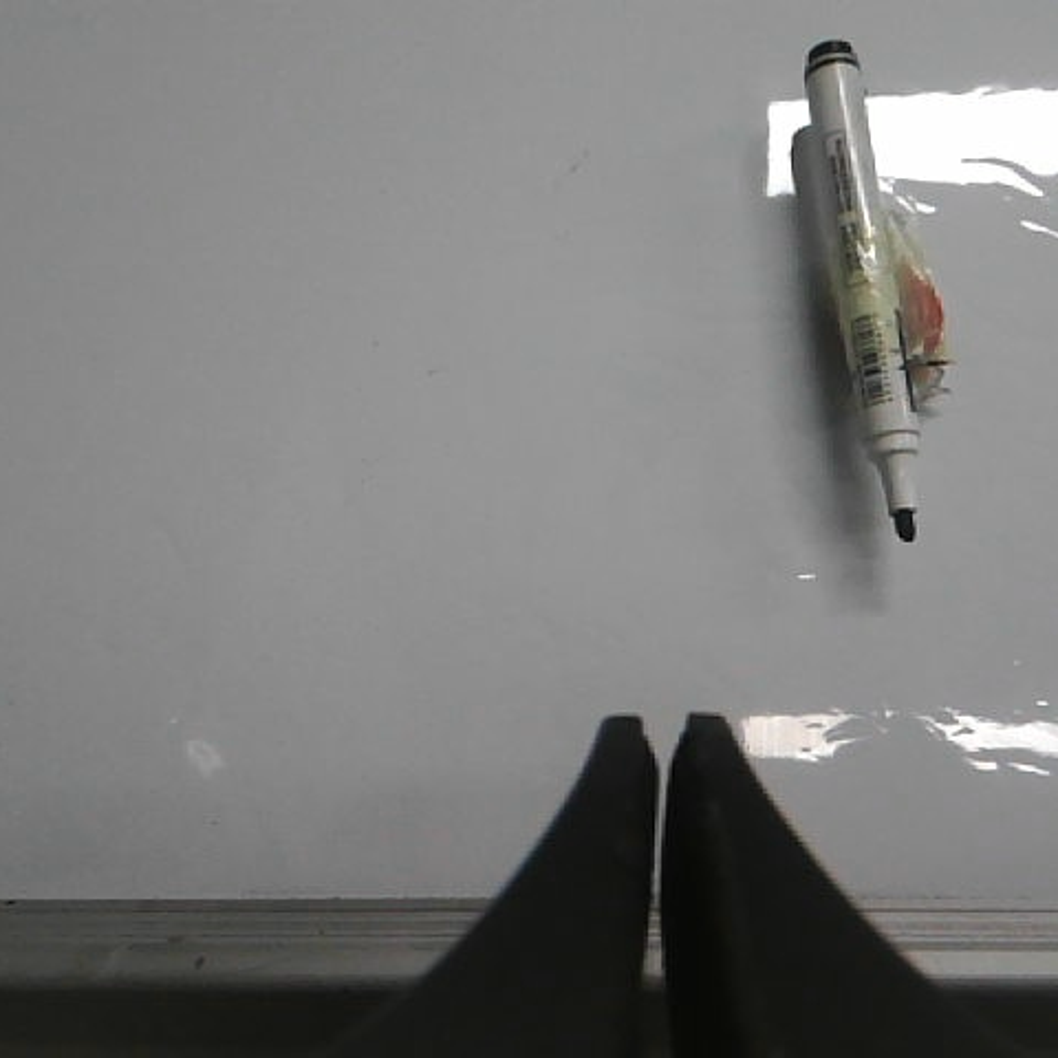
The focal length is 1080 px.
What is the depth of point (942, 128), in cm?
31.1
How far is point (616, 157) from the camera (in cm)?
31.1
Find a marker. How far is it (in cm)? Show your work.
Pixel: (834, 166)
Endpoints: (814, 48), (903, 538)
Apparent size = sqrt((903 - 814)^2 + (538 - 48)^2) = 498 px
Real size ≈ 13.5 cm
Depth = focal length * real size / apparent size = 1080 * 13.5 / 498 = 29.3 cm
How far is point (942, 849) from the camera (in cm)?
26.1
